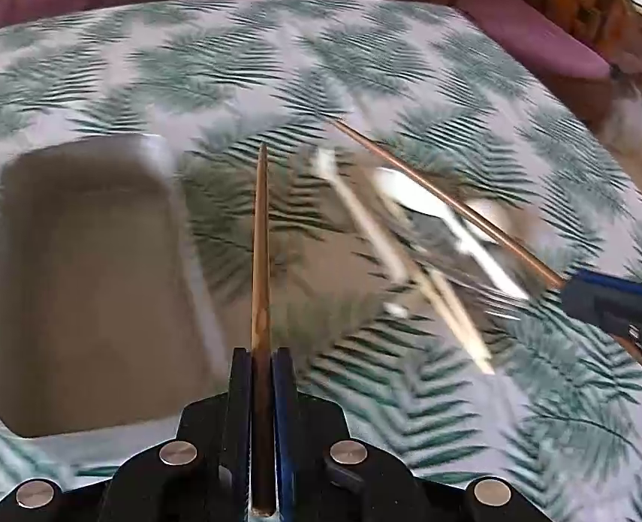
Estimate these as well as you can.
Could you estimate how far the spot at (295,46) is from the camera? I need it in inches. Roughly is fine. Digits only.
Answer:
21
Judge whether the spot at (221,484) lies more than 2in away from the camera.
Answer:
yes
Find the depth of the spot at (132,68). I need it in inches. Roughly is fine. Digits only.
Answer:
18
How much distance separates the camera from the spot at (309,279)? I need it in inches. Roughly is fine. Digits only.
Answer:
13
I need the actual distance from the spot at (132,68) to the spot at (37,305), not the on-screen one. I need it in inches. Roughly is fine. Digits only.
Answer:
12
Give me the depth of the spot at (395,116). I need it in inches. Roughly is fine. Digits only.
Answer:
18
